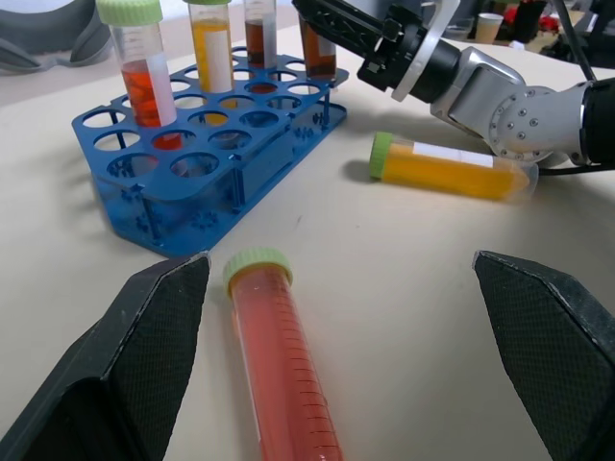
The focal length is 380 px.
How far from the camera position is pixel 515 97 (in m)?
0.29

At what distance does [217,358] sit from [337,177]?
17.0 cm

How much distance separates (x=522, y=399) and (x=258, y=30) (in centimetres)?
36.3

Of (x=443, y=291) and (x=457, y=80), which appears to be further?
(x=457, y=80)

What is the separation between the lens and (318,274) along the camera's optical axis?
0.22m

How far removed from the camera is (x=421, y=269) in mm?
221

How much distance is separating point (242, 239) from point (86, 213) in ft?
0.38

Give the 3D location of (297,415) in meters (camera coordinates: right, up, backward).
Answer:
(-0.003, -0.068, -0.142)

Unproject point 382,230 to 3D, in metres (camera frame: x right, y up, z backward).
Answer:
(0.050, 0.001, -0.247)

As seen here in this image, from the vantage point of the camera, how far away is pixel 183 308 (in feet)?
0.27

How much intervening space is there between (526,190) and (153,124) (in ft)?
0.89

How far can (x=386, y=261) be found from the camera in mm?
226

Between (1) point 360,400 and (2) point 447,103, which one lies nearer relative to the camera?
(1) point 360,400

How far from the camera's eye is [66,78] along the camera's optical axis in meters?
0.48

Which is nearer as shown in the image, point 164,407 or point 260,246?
point 164,407

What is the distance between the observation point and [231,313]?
0.20 m

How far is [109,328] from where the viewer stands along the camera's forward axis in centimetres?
6.5

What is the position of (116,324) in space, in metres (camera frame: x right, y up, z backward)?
(-0.032, -0.016, -0.065)

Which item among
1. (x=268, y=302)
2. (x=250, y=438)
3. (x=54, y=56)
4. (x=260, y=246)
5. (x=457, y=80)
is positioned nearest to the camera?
(x=250, y=438)

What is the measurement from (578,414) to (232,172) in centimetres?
21.4

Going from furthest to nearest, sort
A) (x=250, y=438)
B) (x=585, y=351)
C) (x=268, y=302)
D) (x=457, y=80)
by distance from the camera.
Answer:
1. (x=457, y=80)
2. (x=268, y=302)
3. (x=250, y=438)
4. (x=585, y=351)

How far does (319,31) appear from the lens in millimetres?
316

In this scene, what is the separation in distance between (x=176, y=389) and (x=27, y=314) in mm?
169
